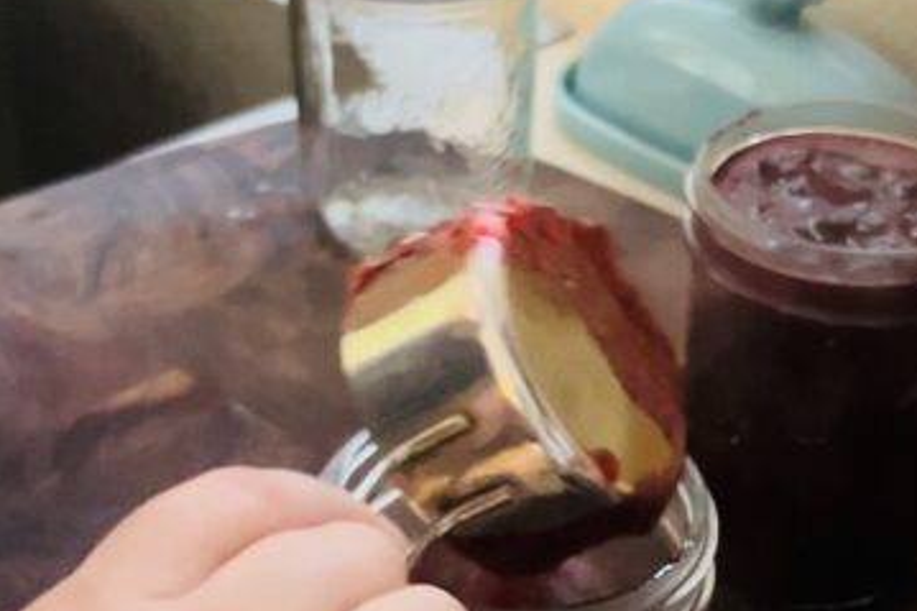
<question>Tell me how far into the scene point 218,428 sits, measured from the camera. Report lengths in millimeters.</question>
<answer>Roughly 921mm.</answer>
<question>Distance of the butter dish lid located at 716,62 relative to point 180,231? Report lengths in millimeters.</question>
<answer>Straight line: 163mm.</answer>
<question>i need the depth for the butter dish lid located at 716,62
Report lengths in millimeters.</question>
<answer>It's about 1002mm away.</answer>
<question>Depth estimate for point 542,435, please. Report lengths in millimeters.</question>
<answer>I'd estimate 710mm.</answer>
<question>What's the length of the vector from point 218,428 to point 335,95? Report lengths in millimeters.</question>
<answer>That's roughly 144mm.</answer>
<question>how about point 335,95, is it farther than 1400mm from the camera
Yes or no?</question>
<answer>no</answer>
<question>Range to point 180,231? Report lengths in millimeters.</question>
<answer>Maybe 998mm.</answer>
